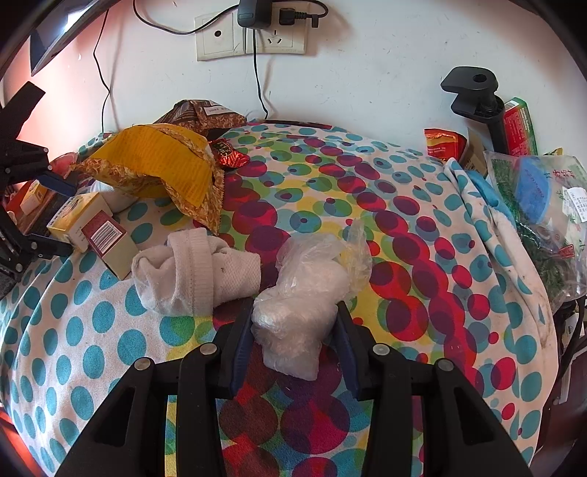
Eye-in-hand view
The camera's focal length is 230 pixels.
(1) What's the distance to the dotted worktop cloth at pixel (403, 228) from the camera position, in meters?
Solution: Approximately 0.175 meters.
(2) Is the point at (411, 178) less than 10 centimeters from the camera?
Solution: Nope.
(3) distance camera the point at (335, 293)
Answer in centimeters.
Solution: Approximately 10.4 centimeters.
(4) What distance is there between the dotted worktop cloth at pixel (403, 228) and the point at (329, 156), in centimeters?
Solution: Approximately 12.3 centimeters.
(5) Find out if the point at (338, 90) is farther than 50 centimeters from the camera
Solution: Nope.
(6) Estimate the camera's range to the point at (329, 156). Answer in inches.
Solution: Approximately 9.5 inches.
